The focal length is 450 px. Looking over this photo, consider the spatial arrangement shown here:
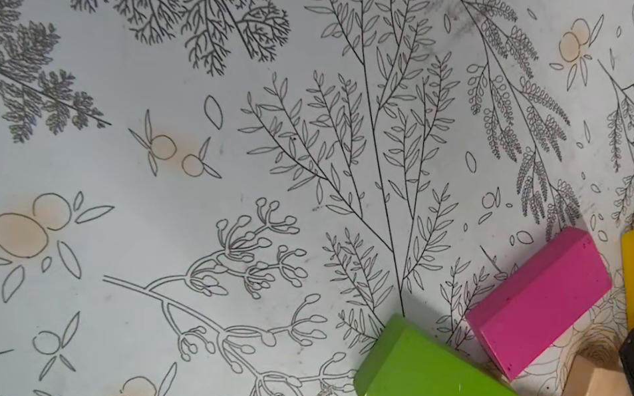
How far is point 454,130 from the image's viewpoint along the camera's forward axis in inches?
6.54

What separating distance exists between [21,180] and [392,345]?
0.117 meters

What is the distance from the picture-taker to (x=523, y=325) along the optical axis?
0.534 ft

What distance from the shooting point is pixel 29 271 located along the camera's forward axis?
15.4 cm

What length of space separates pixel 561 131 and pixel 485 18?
5.3 cm

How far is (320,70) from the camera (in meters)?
0.158

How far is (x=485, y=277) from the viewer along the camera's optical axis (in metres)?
0.174

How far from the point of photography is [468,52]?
164 millimetres

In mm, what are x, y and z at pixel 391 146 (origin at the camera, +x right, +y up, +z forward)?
(28, 17, 164)

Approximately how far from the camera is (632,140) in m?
0.177

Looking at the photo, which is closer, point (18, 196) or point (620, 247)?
point (18, 196)

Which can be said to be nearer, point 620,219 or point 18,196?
point 18,196

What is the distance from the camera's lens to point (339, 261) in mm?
165

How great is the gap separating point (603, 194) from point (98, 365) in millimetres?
199

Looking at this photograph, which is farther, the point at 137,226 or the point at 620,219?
the point at 620,219

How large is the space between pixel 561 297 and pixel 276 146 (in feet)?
0.404

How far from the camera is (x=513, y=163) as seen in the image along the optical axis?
17.1 centimetres

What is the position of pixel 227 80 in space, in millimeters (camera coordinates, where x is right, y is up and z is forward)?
(-25, 33, 156)

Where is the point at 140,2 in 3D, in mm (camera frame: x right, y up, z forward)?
(-47, 51, 151)

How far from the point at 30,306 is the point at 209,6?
0.318ft

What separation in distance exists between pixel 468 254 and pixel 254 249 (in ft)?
0.265
